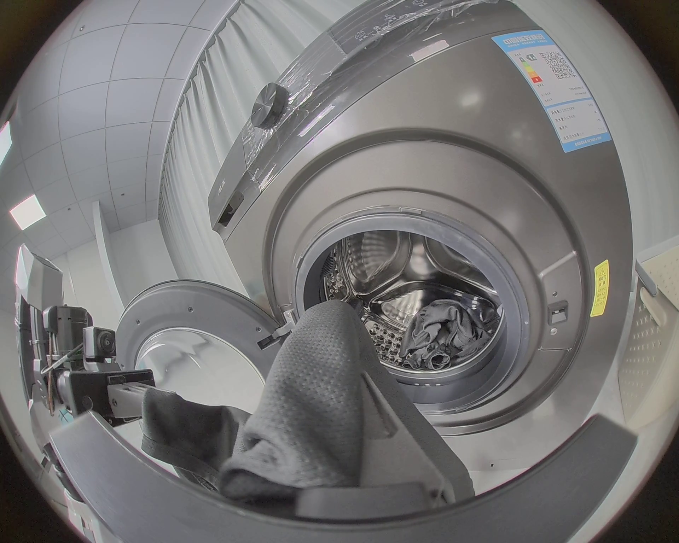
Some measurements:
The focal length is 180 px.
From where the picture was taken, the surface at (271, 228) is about 26.1 cm away.
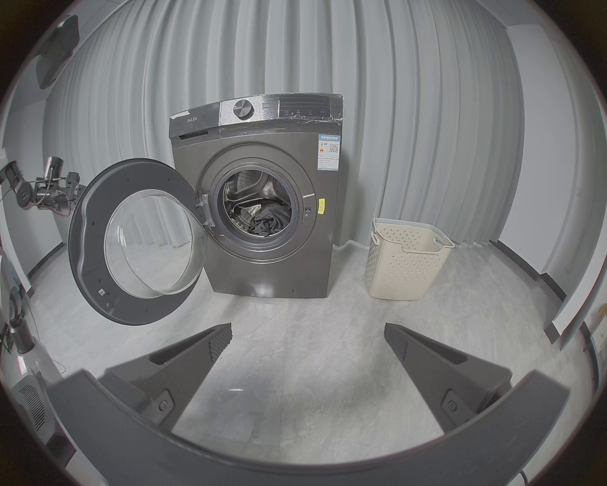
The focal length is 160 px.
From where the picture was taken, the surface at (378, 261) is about 70.6 cm away.
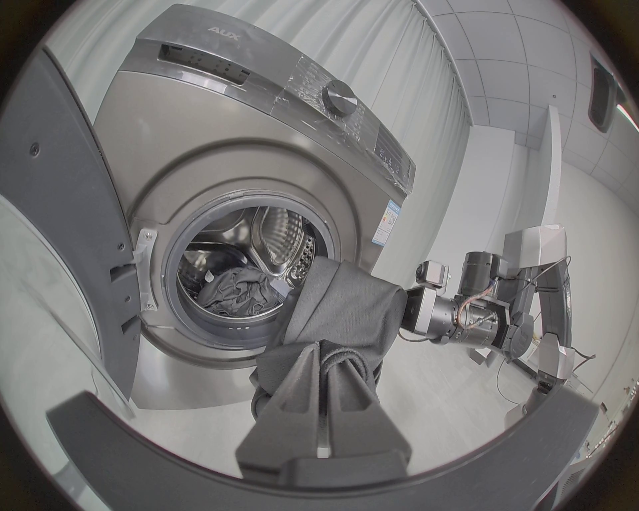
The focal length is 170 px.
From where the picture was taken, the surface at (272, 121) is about 18.2 cm away.
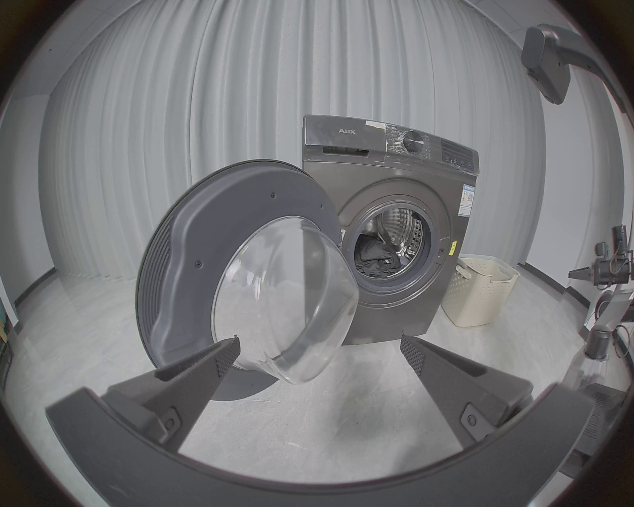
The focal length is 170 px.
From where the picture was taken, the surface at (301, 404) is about 47.1 cm away.
